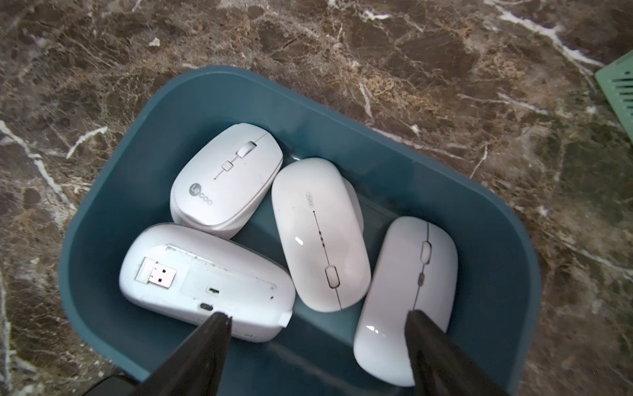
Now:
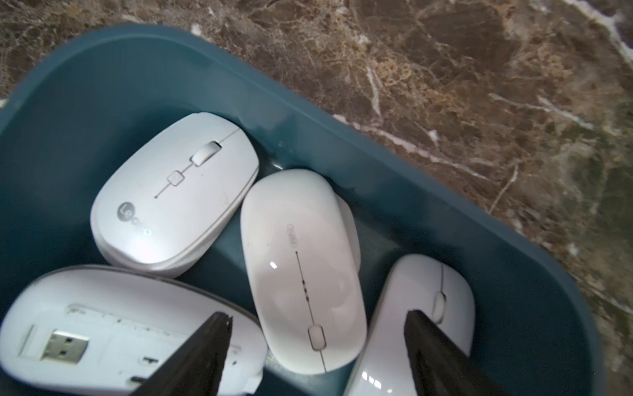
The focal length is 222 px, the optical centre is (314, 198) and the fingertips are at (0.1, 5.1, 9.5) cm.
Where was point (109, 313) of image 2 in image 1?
[190, 251]
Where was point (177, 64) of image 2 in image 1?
[231, 90]
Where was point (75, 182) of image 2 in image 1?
[162, 172]
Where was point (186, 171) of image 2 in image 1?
[234, 161]
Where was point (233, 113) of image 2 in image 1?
[264, 121]
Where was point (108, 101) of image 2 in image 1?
[186, 116]
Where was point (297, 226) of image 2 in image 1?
[314, 193]
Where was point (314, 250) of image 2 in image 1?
[327, 210]
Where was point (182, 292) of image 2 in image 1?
[234, 246]
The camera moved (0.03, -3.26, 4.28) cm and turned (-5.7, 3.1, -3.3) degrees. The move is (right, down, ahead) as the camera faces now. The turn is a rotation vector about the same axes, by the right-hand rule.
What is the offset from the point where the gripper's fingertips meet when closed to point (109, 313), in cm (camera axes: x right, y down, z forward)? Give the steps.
Same point in image 1: (190, 251)
Lens distortion: small
With the camera's turn undone = (190, 251) rotated by (5.7, -3.1, 3.3) degrees = (174, 222)
Disparity in y = 222 - 313 = -91 px
Pixels from centre = 222 - 198 = 24 px
Depth = (focal length * move down - pixels from centre * move ahead) / disparity = (222 * (-3.26) - 24 * 4.28) / (-91) = (-723.72 - 102.72) / (-91) = -826.44 / (-91) = 9.1 cm
Right of the camera ~ -8.4 cm
Down from the camera ~ 4.4 cm
Offset = (right, down, depth) - fingertips = (-8.4, 4.4, 9.1) - (0.1, 5.1, 9.5) = (-8.5, -0.7, -0.4) cm
Between the fingers? no
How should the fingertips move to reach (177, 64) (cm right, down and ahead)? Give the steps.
Same point in image 1: (231, 90)
Lens distortion: small
With the camera's turn undone = (231, 90) rotated by (5.7, -3.1, 3.3) degrees = (219, 53)
Disparity in x = 219 - 177 = 42 px
Pixels from centre = 219 - 314 = -95 px
Depth = (focal length * move right - pixels from centre * move ahead) / disparity = (222 * 0.03 - (-95) * 4.28) / 42 = (6.66 - (-406.6)) / 42 = 413.26 / 42 = 9.8 cm
Right of the camera ~ -6.1 cm
Down from the camera ~ -5.6 cm
Offset = (right, down, depth) - fingertips = (-6.1, -5.6, 9.8) - (0.1, 5.1, 9.5) = (-6.2, -10.7, 0.3) cm
Between the fingers? no
